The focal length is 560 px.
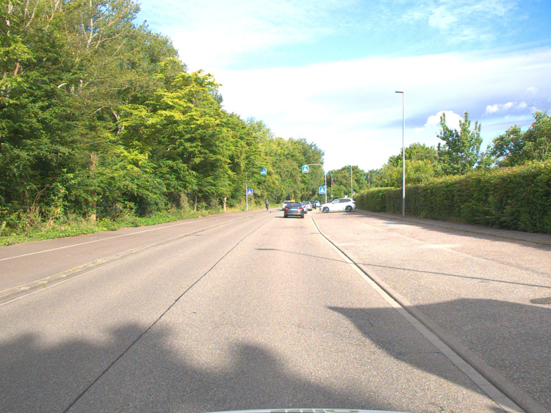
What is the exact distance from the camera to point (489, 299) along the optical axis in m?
8.22

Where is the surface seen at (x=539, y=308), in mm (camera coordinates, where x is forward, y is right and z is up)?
(7509, 3593, -1321)

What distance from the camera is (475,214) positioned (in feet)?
83.4

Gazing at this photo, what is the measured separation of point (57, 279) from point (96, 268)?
2.27 m

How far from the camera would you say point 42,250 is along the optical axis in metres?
18.4

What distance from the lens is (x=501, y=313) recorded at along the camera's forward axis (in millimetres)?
7351

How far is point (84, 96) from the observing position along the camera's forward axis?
24.7m

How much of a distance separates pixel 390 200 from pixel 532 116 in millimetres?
28055

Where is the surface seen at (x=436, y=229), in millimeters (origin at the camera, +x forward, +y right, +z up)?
(24048, 6999, -956)

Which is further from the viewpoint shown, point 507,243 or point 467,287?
point 507,243

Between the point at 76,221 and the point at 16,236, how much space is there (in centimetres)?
650

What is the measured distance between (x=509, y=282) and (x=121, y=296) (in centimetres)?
676

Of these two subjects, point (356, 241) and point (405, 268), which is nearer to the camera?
point (405, 268)

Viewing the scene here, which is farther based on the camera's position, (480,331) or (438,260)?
(438,260)

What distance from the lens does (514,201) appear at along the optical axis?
67.7 feet

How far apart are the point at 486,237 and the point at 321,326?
13163 millimetres

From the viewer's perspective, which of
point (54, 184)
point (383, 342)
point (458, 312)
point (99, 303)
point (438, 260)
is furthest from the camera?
point (54, 184)

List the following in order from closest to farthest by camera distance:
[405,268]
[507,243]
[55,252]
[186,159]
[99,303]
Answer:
[99,303]
[405,268]
[507,243]
[55,252]
[186,159]

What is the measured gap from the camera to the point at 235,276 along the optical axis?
1164 cm

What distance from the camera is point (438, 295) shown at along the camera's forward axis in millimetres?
8901

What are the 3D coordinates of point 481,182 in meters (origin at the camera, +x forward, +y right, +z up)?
(24.90, 9.28, 1.04)

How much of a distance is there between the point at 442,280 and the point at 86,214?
25.0 metres

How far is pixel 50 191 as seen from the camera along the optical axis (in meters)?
26.6
